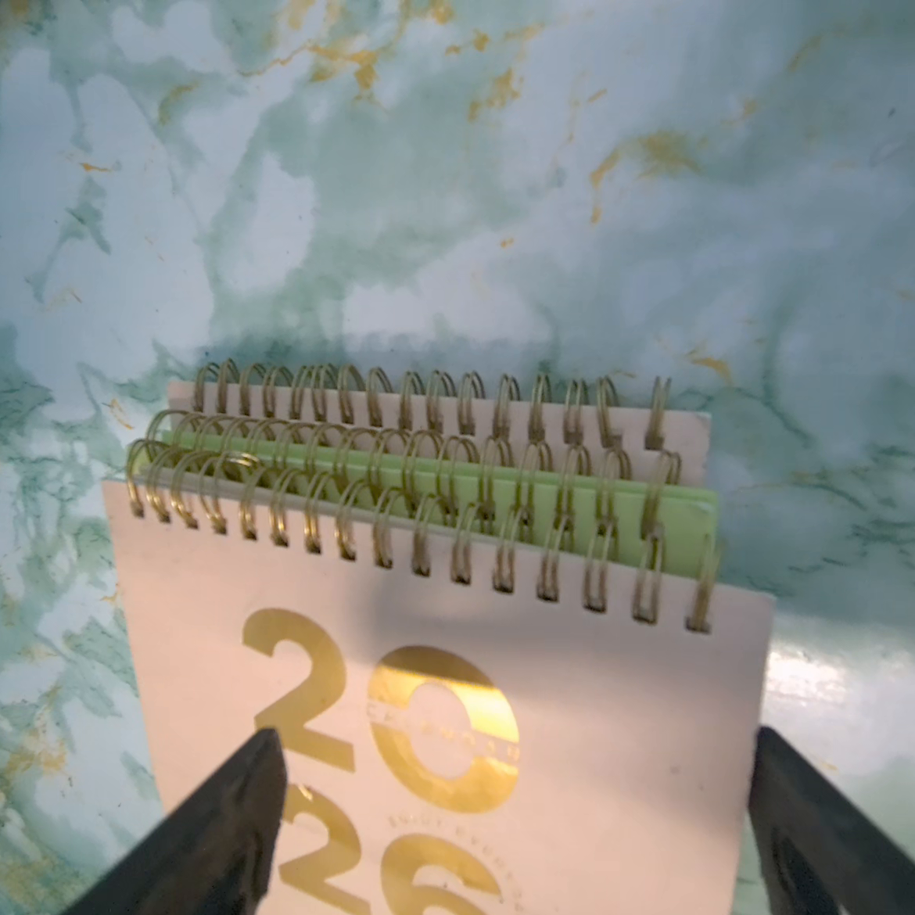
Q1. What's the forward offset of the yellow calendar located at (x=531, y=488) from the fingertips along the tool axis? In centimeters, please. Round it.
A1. Roughly 3 cm ahead of the tips.

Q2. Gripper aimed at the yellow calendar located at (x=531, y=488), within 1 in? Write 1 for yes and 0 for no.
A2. 0

